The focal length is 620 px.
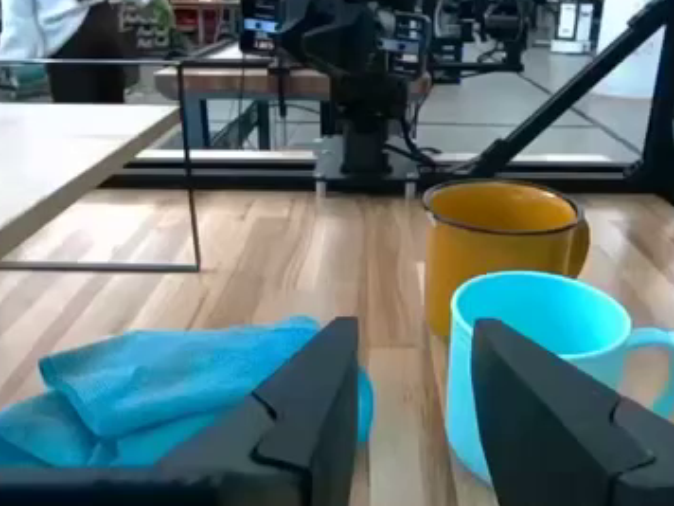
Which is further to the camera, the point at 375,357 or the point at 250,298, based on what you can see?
the point at 250,298

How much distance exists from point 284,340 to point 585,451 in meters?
0.303

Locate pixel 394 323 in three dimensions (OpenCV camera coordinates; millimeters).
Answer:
(45, 54, 472)

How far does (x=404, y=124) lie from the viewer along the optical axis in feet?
2.476

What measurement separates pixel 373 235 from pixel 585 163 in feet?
1.150

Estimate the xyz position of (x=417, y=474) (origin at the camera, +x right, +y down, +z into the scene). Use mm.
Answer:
(44, 119, 329)

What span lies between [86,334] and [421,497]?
276 mm

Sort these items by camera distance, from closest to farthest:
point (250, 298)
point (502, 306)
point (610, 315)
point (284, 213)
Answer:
point (610, 315), point (502, 306), point (250, 298), point (284, 213)

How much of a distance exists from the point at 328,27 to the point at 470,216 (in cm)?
27.3

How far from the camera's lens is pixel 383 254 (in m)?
0.588

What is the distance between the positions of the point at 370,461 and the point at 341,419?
27.9 centimetres

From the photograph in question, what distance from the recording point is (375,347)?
44.2 centimetres

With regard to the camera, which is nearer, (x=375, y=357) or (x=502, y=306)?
(x=502, y=306)

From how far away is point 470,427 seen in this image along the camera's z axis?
0.322 meters

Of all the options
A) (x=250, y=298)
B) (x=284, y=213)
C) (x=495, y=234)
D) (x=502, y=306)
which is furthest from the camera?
(x=284, y=213)

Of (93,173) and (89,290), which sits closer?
(93,173)

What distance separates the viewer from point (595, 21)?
149.44 inches

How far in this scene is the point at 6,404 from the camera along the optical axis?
38.6cm

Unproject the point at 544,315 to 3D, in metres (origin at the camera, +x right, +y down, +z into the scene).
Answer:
(0.116, 0.035, 0.337)

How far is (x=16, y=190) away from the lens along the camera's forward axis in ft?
0.988

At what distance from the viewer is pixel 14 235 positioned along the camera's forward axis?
0.264 meters

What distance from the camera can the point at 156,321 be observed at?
47.8 centimetres
